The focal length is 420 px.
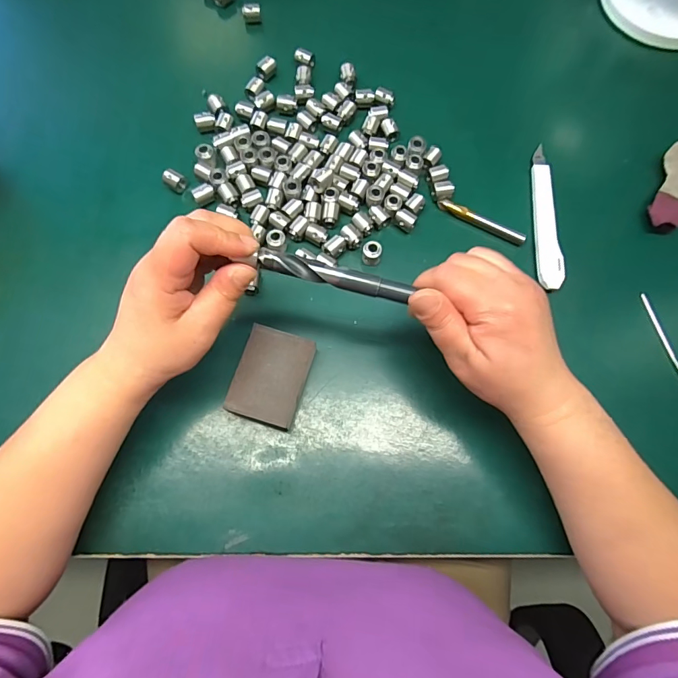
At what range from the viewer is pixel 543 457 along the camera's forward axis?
0.270 metres

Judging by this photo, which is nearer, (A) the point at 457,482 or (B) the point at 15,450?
(B) the point at 15,450

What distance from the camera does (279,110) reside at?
15.95 inches

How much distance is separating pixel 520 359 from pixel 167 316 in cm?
20.4

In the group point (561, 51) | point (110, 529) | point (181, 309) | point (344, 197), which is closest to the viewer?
point (181, 309)

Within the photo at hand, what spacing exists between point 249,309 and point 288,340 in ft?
0.180

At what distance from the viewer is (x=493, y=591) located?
1.435 ft

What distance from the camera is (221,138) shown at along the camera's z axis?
0.383 metres

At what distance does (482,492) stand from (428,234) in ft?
0.727

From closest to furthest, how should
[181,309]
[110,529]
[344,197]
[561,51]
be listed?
1. [181,309]
2. [110,529]
3. [344,197]
4. [561,51]

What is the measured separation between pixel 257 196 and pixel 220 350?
0.139 m

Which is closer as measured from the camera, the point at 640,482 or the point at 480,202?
the point at 640,482

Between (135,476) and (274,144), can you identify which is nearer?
(135,476)

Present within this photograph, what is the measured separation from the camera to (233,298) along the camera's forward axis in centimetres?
25.8

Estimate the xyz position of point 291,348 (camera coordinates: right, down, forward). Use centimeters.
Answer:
(-3.6, 0.7, 31.9)

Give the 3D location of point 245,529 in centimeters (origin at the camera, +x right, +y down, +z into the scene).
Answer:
(-6.8, 13.8, 30.5)

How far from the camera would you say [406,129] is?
416 mm

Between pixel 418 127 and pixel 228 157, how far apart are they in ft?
0.621

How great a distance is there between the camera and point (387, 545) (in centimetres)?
30.3

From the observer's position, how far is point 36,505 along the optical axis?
25.0 cm

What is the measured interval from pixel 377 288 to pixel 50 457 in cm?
21.9

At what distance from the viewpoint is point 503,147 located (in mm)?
409

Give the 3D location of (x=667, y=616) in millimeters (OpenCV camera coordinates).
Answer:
(195, 164, 250)
